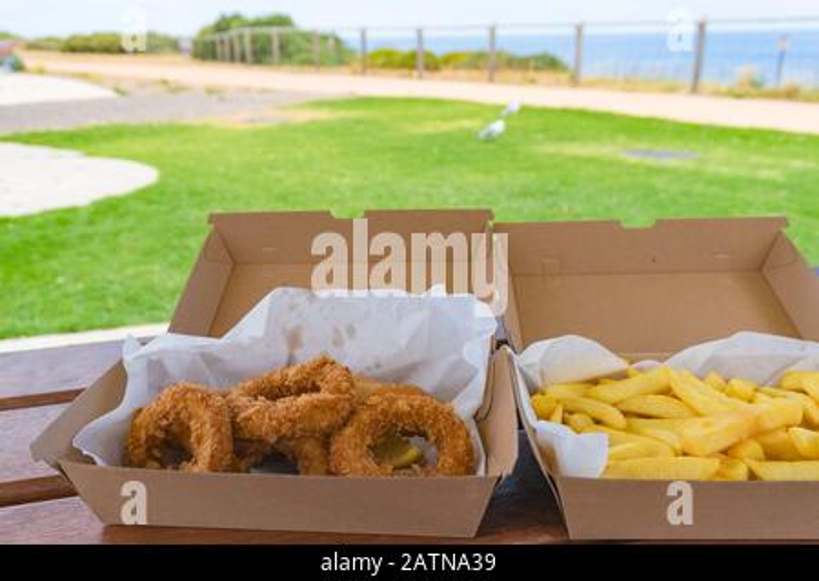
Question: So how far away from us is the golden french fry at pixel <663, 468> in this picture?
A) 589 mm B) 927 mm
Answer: A) 589 mm

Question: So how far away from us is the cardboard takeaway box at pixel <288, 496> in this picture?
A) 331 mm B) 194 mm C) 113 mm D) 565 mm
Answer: D) 565 mm

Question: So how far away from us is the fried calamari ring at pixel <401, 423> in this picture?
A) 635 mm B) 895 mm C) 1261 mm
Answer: A) 635 mm

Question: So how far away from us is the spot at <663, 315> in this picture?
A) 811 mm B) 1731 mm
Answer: A) 811 mm

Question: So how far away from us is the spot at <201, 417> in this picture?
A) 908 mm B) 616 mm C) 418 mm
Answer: B) 616 mm

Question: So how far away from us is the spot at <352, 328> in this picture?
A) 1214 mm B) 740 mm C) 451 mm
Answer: B) 740 mm

